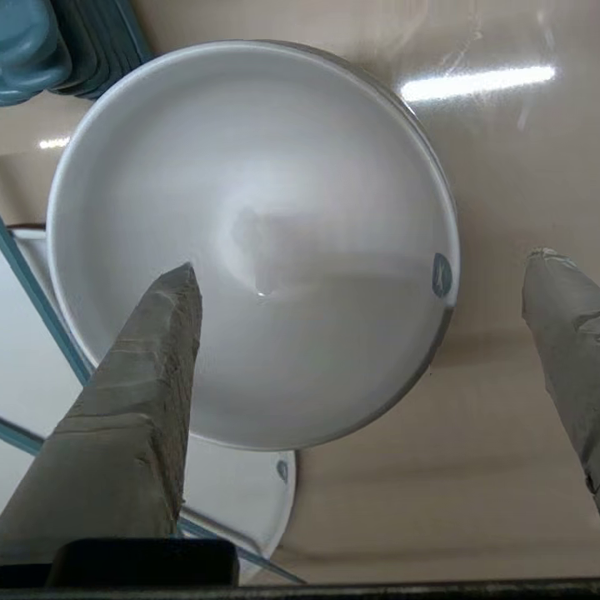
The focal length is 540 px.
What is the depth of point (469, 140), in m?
0.25
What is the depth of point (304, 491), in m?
0.32
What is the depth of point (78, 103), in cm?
23.8
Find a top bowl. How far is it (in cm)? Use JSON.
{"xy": [257, 207], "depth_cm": 18.6}
